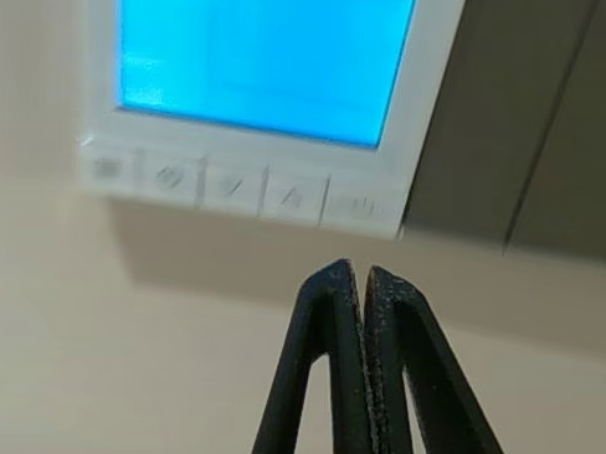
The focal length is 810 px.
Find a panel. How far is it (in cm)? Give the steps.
Location: (273, 32)
Opposite edges: (77, 2), (449, 58)
Size in pixels = √((449 - 77)² + (58 - 2)²) = 376 px
Real size ≈ 8.6 cm
Distance = focal length · real size / size in pixels = 810 · 8.6 / 376 = 18.5 cm
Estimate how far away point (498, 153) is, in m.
0.20
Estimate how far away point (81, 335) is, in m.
0.27
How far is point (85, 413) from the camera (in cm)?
29.9
